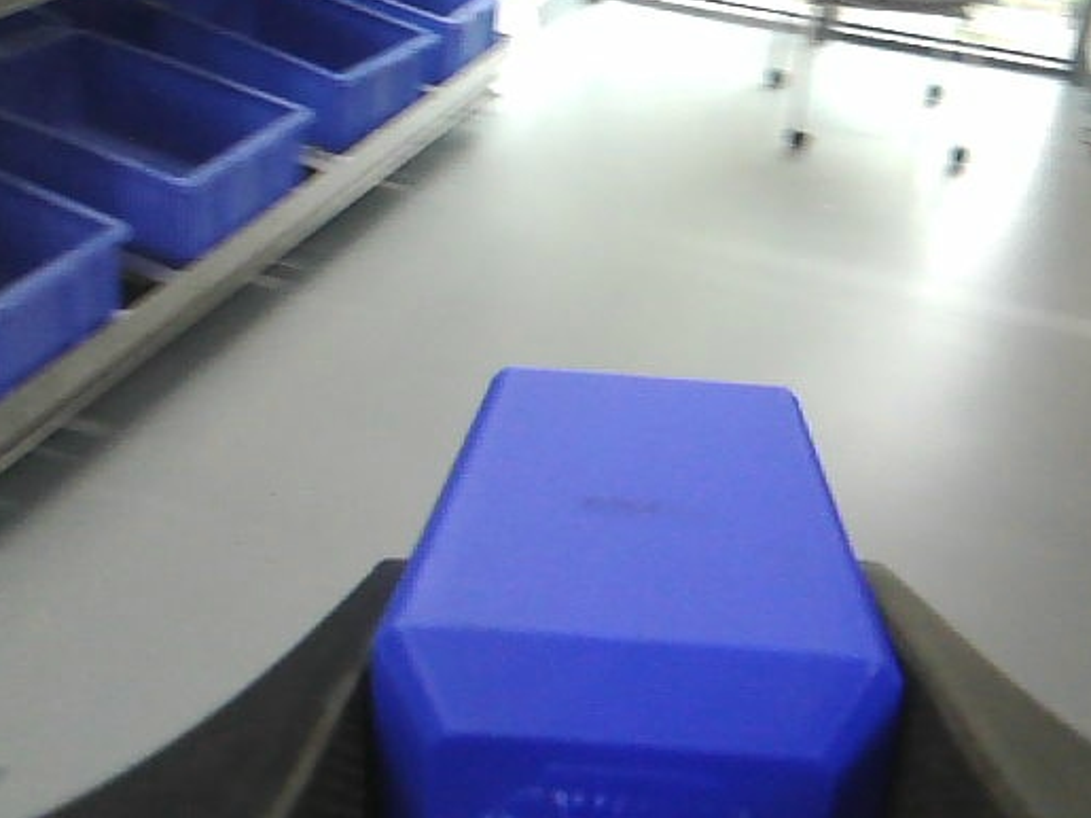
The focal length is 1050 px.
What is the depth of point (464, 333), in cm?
198.2
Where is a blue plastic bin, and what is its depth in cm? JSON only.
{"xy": [179, 151], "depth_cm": 194.6}
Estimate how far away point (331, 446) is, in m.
1.688
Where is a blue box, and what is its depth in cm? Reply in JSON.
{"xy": [278, 24], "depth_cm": 234.6}
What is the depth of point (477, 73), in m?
2.558
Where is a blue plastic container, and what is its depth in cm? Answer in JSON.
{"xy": [634, 666], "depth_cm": 9.4}
